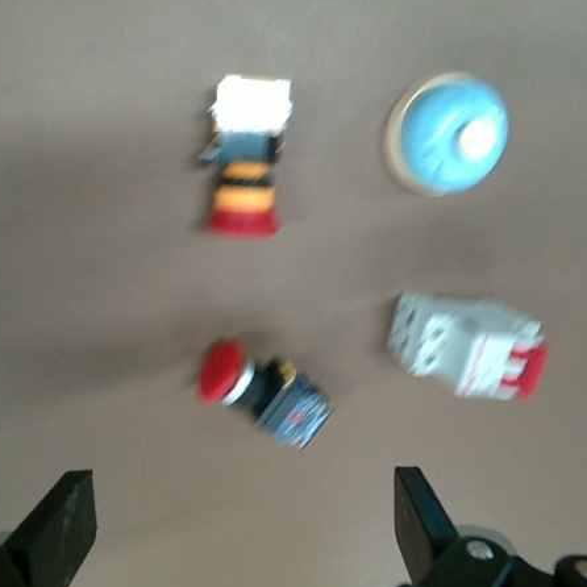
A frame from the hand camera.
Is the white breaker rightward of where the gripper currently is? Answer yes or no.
yes
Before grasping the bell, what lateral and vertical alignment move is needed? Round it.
10 centimetres right and 13 centimetres up.
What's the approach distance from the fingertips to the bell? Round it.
About 12 centimetres, forward only.
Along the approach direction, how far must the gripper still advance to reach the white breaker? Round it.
Something like 12 centimetres.
